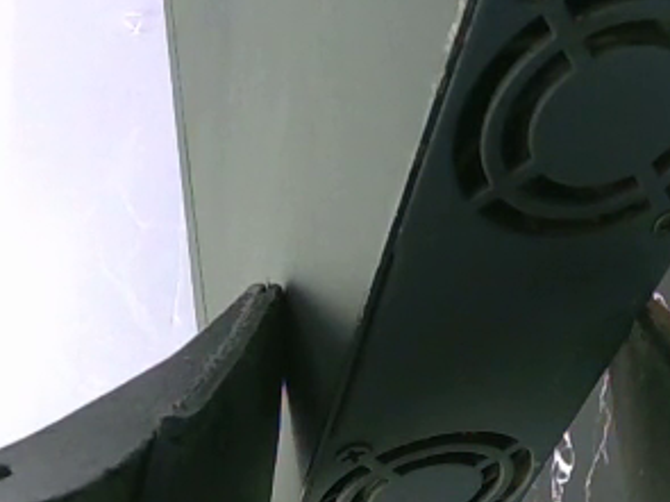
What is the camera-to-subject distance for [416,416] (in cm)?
12.9

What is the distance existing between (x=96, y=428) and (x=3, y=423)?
904 mm

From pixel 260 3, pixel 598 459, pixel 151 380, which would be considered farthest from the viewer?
pixel 598 459

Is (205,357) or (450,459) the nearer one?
(205,357)

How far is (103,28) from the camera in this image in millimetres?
943

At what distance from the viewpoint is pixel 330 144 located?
4.85 inches

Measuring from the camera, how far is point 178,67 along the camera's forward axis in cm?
32.0

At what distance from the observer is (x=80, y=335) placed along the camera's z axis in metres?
0.952

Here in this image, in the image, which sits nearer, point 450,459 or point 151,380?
point 151,380

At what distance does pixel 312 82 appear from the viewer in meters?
0.134

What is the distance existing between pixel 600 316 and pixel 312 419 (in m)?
0.044

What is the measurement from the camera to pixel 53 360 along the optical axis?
944 mm

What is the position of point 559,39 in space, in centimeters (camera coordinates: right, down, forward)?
(2.2, -2.0, 8.2)

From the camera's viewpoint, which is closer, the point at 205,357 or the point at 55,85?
the point at 205,357

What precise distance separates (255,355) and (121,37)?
0.886 metres

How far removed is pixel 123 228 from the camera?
95.8 centimetres

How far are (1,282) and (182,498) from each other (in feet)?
2.921

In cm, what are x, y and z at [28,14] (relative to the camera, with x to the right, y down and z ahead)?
(-30.4, -23.7, 92.1)

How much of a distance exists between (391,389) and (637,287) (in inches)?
1.42

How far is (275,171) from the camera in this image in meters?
0.159

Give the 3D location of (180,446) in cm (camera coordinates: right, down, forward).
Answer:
(-1.4, 1.9, 8.9)

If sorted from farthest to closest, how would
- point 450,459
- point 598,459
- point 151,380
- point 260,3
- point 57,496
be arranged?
1. point 598,459
2. point 260,3
3. point 450,459
4. point 151,380
5. point 57,496
